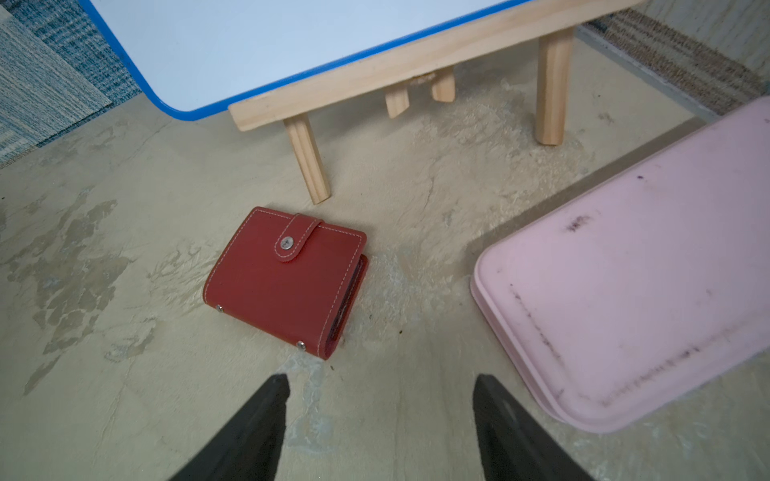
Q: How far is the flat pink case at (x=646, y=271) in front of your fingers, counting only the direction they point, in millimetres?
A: 48 millimetres
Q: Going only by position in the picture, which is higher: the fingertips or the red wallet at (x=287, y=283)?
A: the red wallet at (x=287, y=283)
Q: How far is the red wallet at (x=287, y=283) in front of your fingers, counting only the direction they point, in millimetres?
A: 90 millimetres
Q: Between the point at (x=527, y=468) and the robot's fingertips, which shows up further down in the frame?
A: the point at (x=527, y=468)
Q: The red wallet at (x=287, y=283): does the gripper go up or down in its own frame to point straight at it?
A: down
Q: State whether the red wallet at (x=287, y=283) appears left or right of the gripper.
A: left
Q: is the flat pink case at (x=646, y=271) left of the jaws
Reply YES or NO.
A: NO
